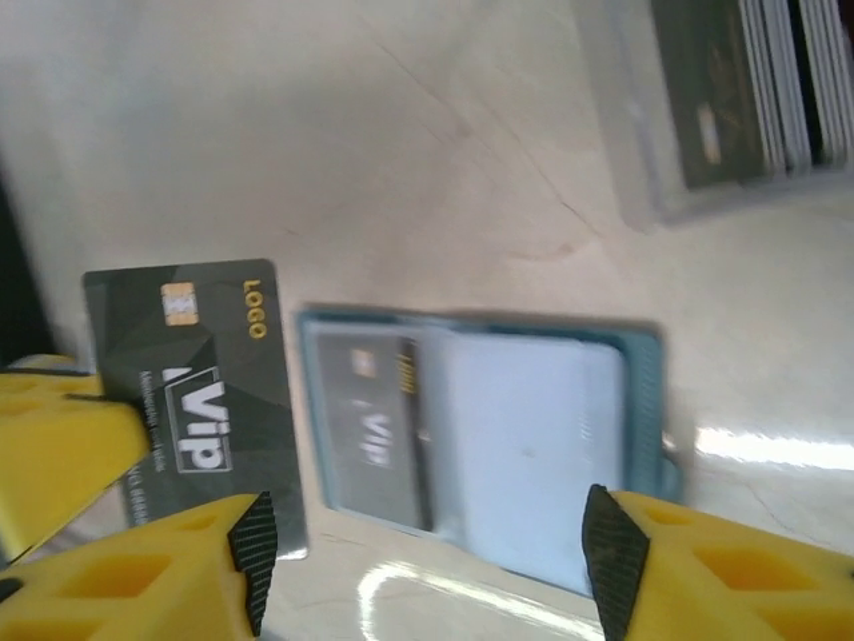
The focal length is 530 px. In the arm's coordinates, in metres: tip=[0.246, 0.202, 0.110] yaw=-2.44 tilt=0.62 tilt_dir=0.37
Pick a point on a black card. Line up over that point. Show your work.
Black card: pixel (188, 334)
Where the gripper would land: (589, 367)
Error right in the image ≈ -0.082 m
Error up in the image ≈ 0.019 m
Image right, in the arm's axes = (cos(yaw), sin(yaw)) = (cos(-2.44), sin(-2.44)) = (-0.764, -0.645)
Image up, in the arm's axes = (-sin(yaw), cos(yaw)) = (0.645, -0.764)
Move = error right * image right + error up * image up = -0.082 * (-0.764, -0.645) + 0.019 * (0.645, -0.764) = (0.075, 0.038) m
Target = tip + move = (0.246, 0.202) + (0.075, 0.038) = (0.321, 0.240) m
Length of the move = sqrt(0.075^2 + 0.038^2) = 0.084 m
Lined up already (within 0.02 m)? 0.084 >= 0.02, so no
